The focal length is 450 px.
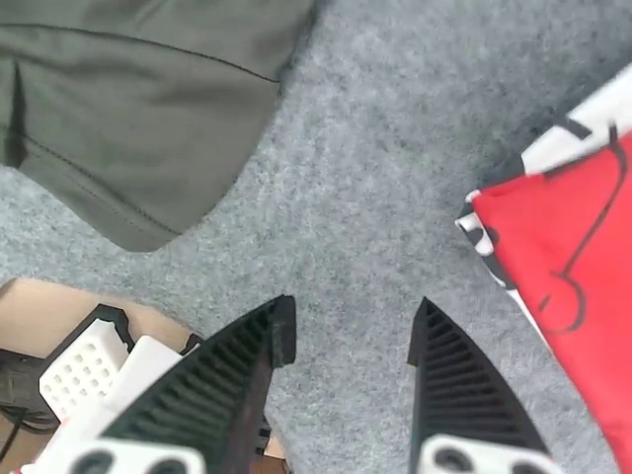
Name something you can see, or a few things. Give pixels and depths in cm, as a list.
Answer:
- red shirt (573, 257): 16.0 cm
- tan board (39, 316): 25.0 cm

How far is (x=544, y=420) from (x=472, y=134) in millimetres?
179

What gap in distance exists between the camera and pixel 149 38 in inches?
6.95

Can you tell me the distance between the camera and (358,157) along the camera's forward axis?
19.6cm

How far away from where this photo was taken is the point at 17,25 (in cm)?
17.6

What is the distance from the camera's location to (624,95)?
155 millimetres

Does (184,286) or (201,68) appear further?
(184,286)

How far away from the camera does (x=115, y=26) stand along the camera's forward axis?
175 millimetres

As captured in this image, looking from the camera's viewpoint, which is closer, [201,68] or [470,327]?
[201,68]

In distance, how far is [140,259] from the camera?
0.223 meters

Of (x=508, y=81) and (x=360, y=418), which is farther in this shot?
(x=360, y=418)

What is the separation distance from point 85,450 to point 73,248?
0.173m

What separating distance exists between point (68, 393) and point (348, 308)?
6.49 inches

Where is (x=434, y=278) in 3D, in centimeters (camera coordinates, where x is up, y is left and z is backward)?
(-2.2, -6.0, -22.0)

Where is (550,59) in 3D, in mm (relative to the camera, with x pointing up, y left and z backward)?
(68, -93, -176)

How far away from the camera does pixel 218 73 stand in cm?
18.1

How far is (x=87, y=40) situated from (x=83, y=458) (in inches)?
6.42

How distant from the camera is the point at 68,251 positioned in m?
0.224
